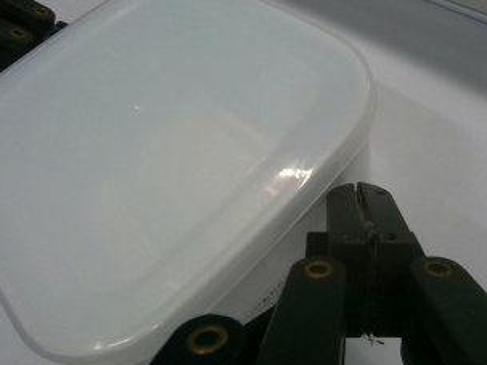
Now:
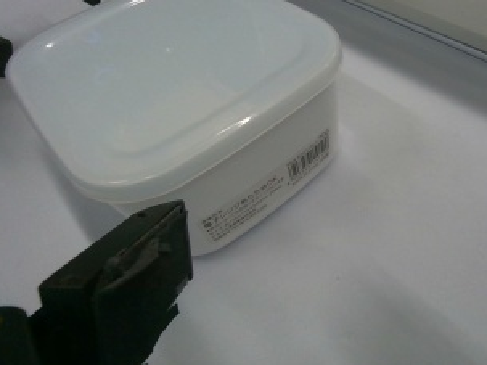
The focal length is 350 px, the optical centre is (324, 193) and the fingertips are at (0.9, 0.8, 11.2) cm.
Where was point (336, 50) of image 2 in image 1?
[368, 91]
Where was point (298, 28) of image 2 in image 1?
[311, 59]
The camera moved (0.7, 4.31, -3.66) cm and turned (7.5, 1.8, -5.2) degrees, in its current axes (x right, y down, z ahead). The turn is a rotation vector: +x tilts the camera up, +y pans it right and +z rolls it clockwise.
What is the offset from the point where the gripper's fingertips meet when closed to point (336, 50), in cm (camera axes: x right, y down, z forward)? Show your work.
Same point in image 1: (368, 91)
Lens distortion: small
Corrected for the turn = (368, 91) rotated by (-7.5, -1.8, 5.2) degrees = (363, 143)
Disparity in y = 143 - 50 = 93 px
Pixels from centre = 143 - 193 = -50 px
Depth = (focal length * move down - pixels from centre * move ahead) / disparity = (350 * 4.31 - (-50) * (-3.66)) / 93 = (1508.5 - 183) / 93 = 1325.5 / 93 = 14.3 cm
Right of the camera = (x - centre x) * depth / focal length = (336 - 324) * 14.3 / 350 = 0.5 cm
Down from the camera = (y - centre y) * depth / focal length = (50 - 193) * 14.3 / 350 = -5.8 cm
From the fingertips = (right, down, depth) - fingertips = (0.5, -5.8, 14.3) - (0.9, 0.8, 11.2) = (-0.4, -6.6, 3.1) cm
Between the fingers? no
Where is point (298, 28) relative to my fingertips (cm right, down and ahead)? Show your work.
Same point in image 1: (311, 59)
Lens distortion: small
Corrected for the turn = (311, 59) rotated by (-7.5, -1.8, 5.2) degrees = (310, 108)
Disparity in y = 108 - 28 = 80 px
Pixels from centre = 108 - 193 = -85 px
Depth = (focal length * move down - pixels from centre * move ahead) / disparity = (350 * 4.31 - (-85) * (-3.66)) / 80 = (1508.5 - 311.1) / 80 = 1197.4 / 80 = 15.0 cm
Right of the camera = (x - centre x) * depth / focal length = (298 - 324) * 15.0 / 350 = -1.1 cm
Down from the camera = (y - centre y) * depth / focal length = (28 - 193) * 15.0 / 350 = -7.1 cm
From the fingertips = (right, down, depth) - fingertips = (-1.1, -7.1, 15.0) - (0.9, 0.8, 11.2) = (-2.0, -7.9, 3.8) cm
Between the fingers? no
